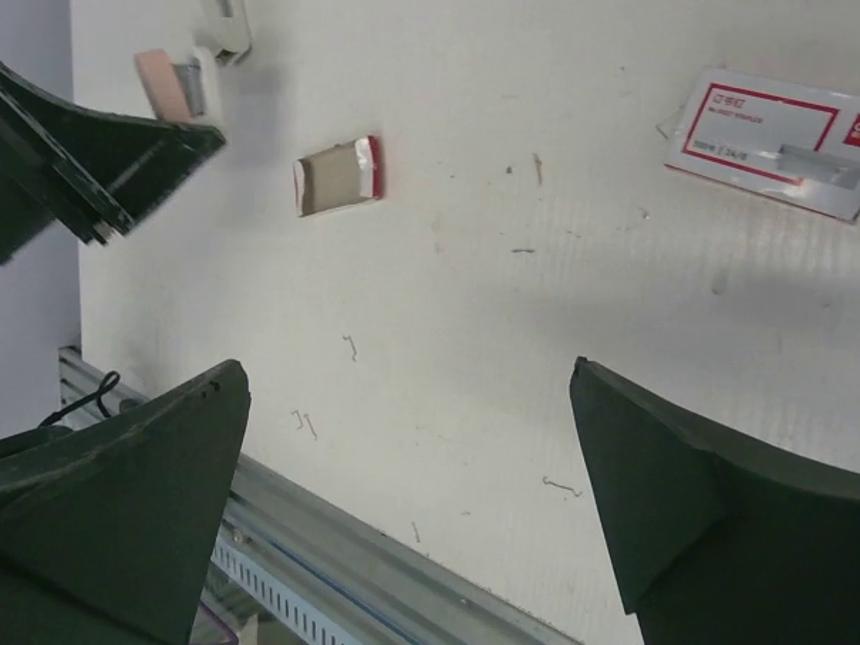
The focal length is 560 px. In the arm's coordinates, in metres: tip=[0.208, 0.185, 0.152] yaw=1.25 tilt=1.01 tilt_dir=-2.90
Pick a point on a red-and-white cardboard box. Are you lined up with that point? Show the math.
Red-and-white cardboard box: at (785, 141)
Where the gripper would land if it went straight down: (607, 326)
Offset right in the image: about 0.068 m
Offset up in the image: about 0.072 m
Image right, in the arm's axes = (cos(yaw), sin(yaw)) = (cos(1.25), sin(1.25)) = (0.315, 0.949)
Image up, in the arm's axes = (-sin(yaw), cos(yaw)) = (-0.949, 0.315)
Move = offset right * image right + offset up * image up = 0.068 * (0.315, 0.949) + 0.072 * (-0.949, 0.315) = (-0.047, 0.087) m
Goal = tip + move = (0.208, 0.185) + (-0.047, 0.087) = (0.161, 0.272) m
Length of the move = sqrt((-0.047)^2 + 0.087^2) = 0.099 m
Lined up (within 0.02 m)? 0.099 >= 0.02, so no
